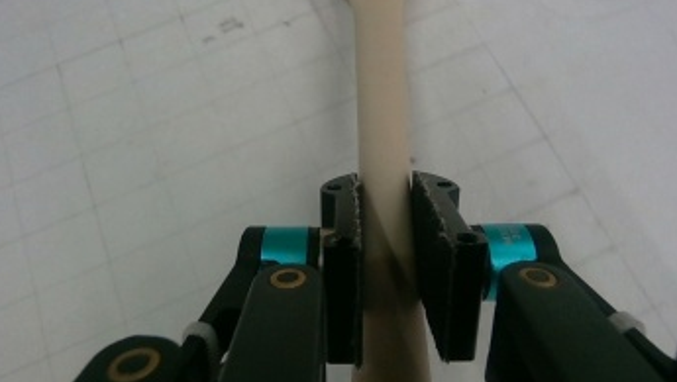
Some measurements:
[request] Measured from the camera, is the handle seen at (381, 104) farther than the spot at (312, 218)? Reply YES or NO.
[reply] NO
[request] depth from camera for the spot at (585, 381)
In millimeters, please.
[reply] 43
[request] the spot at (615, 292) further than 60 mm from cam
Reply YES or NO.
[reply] YES
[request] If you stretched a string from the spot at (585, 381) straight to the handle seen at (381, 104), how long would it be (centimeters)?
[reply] 7.2
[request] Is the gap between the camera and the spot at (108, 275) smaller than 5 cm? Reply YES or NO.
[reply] NO
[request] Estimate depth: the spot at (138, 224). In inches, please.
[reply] 5.2
